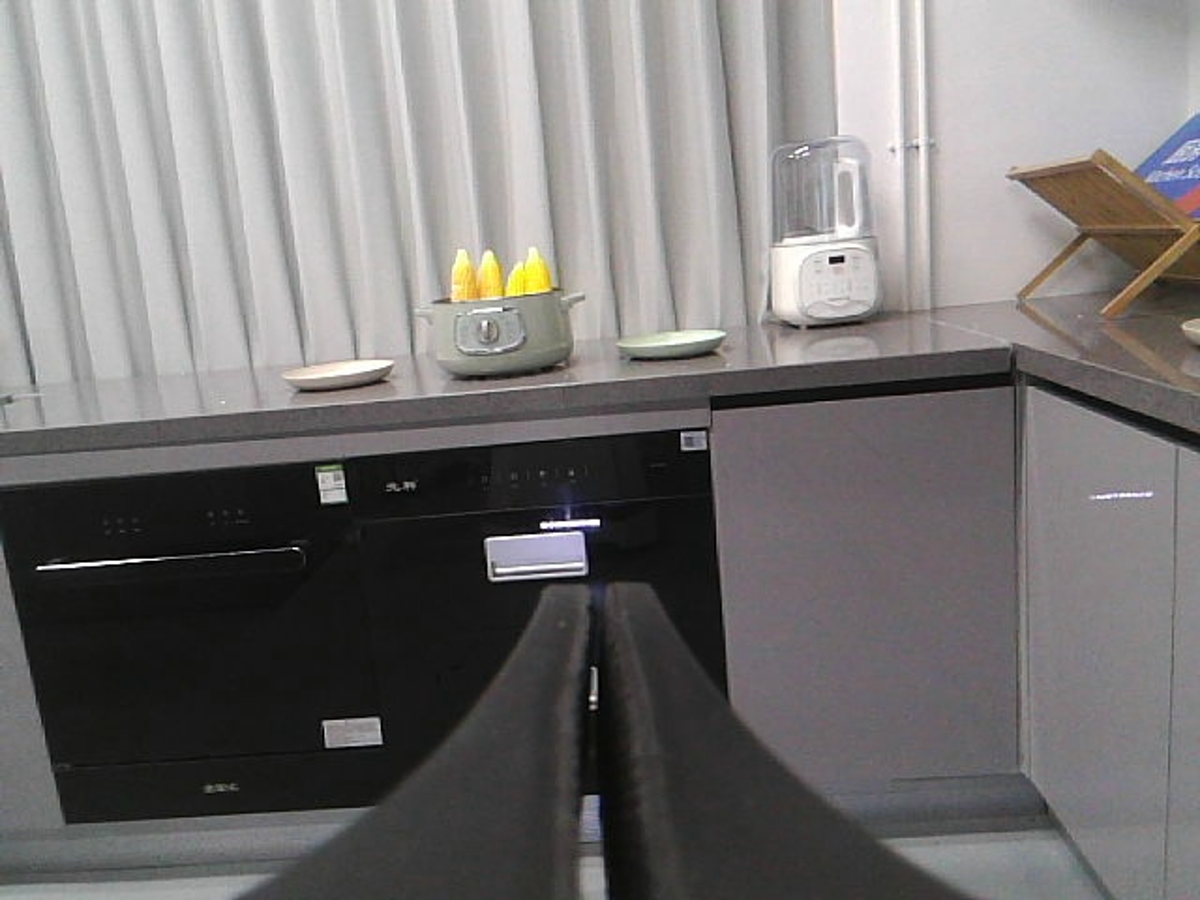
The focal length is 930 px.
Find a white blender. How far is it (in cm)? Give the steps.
Location: (824, 233)
Opposite edges: (811, 141), (827, 324)
Apparent size = sqrt((827 - 811)^2 + (324 - 141)^2) = 184 px
Physical size ≈ 36.0 cm
Distance from the camera = focal length * physical size / apparent size = 930 * 36.0 / 184 = 182.0 cm
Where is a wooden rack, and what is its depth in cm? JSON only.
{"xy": [1105, 222], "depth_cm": 173.3}
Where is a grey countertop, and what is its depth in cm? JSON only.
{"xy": [842, 353], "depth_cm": 147.8}
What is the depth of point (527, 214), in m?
1.998
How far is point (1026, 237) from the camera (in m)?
1.963
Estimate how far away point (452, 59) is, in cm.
192.3
